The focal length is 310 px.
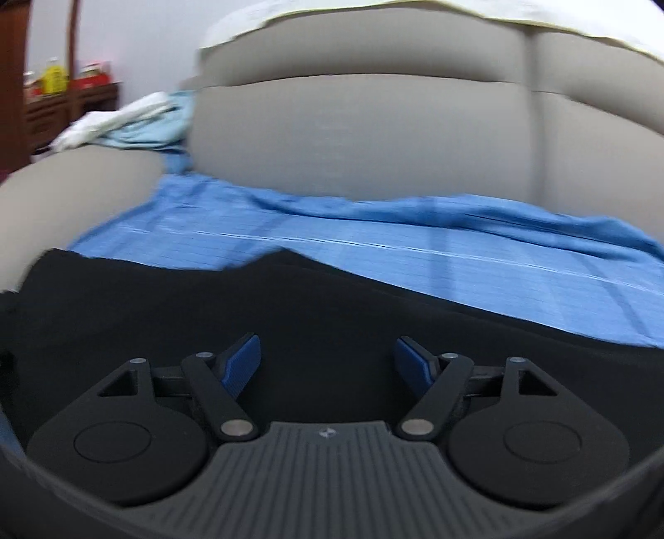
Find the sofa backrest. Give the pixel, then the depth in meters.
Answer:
(373, 137), 0.437 meters

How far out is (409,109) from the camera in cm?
42.0

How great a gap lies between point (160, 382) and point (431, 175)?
0.43 metres

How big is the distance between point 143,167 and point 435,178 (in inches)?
20.76

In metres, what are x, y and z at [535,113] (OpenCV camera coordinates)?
(0.346, -0.247, 0.388)

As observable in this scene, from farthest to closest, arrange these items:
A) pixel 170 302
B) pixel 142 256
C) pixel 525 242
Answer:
1. pixel 525 242
2. pixel 142 256
3. pixel 170 302

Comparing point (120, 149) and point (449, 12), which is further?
point (120, 149)

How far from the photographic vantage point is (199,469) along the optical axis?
0.139 feet

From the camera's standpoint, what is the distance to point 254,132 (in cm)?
50.7

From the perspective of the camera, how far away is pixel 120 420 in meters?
0.05

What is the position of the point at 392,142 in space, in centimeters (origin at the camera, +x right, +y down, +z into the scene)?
(9.4, -17.7, 43.1)

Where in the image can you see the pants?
(332,307)

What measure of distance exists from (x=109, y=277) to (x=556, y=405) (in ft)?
1.10

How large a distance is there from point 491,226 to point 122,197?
59.0 centimetres

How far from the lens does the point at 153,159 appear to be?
52.6 centimetres

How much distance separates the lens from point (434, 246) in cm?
34.3

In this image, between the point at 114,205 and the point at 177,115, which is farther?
the point at 177,115

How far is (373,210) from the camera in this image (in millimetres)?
408

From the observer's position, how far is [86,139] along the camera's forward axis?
18.11 inches
